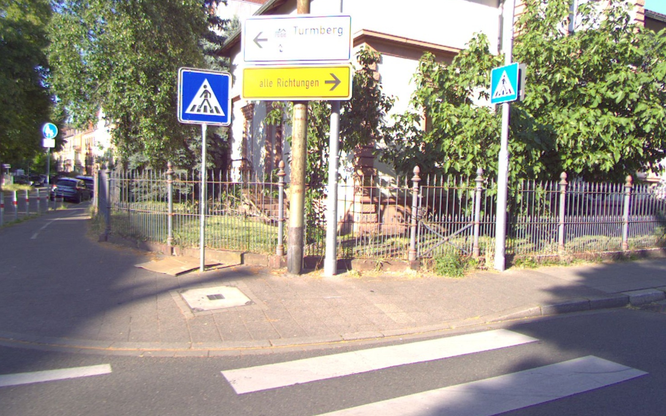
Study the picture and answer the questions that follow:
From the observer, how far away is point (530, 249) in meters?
9.15

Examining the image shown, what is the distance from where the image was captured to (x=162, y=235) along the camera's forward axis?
27.8 feet

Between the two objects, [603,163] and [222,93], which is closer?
[222,93]

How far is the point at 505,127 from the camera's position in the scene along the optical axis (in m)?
10.2

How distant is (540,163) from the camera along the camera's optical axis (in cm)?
1020

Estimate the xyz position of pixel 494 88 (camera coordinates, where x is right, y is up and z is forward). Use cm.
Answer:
(284, 205, 823)

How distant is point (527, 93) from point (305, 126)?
4998 millimetres

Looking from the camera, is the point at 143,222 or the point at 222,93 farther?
the point at 143,222

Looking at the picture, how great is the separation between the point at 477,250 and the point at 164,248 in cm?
578

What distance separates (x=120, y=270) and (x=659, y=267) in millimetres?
9819

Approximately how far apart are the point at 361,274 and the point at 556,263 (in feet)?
13.5

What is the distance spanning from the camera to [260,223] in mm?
12664

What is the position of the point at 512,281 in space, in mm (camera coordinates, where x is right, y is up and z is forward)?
(2780, -1092, 7357)

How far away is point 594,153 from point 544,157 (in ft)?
3.23

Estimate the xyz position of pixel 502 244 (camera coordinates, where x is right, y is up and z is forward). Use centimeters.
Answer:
(345, -71, 964)

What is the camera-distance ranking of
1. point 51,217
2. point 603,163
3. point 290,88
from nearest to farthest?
point 290,88 < point 603,163 < point 51,217

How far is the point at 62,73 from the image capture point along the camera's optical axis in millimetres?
11865

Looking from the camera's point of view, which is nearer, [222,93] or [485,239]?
[222,93]

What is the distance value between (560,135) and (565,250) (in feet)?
7.19

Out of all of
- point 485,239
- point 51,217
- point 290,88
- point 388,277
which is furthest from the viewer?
point 51,217

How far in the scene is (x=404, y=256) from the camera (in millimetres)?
7799

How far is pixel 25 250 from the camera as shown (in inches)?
317

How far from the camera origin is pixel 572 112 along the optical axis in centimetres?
997
